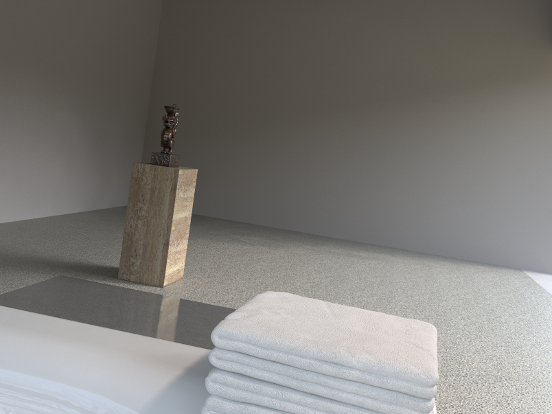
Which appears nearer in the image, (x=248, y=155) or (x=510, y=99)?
(x=510, y=99)

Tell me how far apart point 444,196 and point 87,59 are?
3945 mm

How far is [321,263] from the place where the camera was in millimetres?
5101

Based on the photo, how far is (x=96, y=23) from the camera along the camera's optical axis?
5751mm

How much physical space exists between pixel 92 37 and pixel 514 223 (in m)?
4.71

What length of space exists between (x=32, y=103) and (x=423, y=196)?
4.05 metres

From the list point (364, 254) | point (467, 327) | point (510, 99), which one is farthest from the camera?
point (510, 99)

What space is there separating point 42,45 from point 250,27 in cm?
263

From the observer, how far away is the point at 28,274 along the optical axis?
3.45 meters

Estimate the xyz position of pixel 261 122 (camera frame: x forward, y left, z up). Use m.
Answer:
(6.97, 0.17, 0.97)

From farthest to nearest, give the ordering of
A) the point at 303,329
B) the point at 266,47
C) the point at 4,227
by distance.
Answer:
the point at 266,47 → the point at 4,227 → the point at 303,329

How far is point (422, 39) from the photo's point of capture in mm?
6560

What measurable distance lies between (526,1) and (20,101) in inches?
201

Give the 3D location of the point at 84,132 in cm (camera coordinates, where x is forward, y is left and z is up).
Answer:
(589, 185, 72)

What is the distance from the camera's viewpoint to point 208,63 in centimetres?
705

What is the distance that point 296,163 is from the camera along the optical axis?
22.7 feet

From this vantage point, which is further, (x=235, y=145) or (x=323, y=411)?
(x=235, y=145)

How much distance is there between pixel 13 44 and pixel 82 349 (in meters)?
4.21

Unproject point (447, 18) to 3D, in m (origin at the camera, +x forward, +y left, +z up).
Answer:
(6.49, -1.86, 2.04)

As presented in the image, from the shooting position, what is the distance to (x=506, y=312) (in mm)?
4255

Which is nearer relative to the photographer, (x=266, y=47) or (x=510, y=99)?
(x=510, y=99)

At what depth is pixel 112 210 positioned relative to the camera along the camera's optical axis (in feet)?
21.4

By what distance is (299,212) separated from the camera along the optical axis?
6.95 metres
